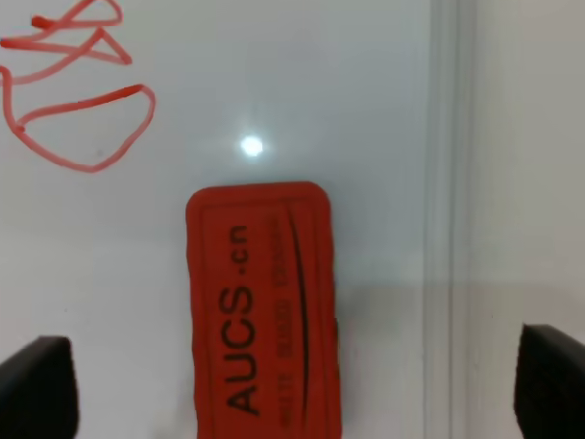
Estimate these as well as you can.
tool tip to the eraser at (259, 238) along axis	10.7cm
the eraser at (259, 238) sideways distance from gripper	Left 1.1cm
